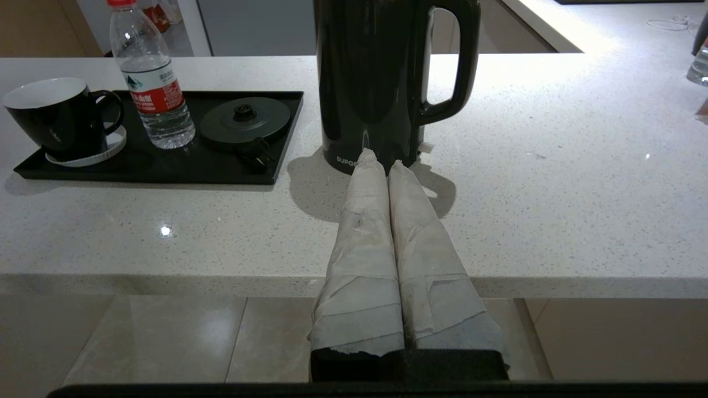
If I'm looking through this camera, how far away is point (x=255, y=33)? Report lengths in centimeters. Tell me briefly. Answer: Seen from the camera, point (x=255, y=33) lies at a depth of 179.6cm.
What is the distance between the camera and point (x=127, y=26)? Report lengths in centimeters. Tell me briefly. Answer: The distance from the camera to point (x=127, y=26) is 41.8cm.
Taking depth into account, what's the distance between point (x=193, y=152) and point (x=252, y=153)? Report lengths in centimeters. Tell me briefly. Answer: Taking depth into account, point (x=193, y=152) and point (x=252, y=153) are 10.7cm apart.
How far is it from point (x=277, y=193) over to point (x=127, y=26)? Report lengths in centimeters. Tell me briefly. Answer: The real-world distance between point (x=277, y=193) and point (x=127, y=26) is approximately 26.8cm.
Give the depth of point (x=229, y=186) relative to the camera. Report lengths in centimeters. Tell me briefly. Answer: The range from the camera to point (x=229, y=186) is 45.8cm.
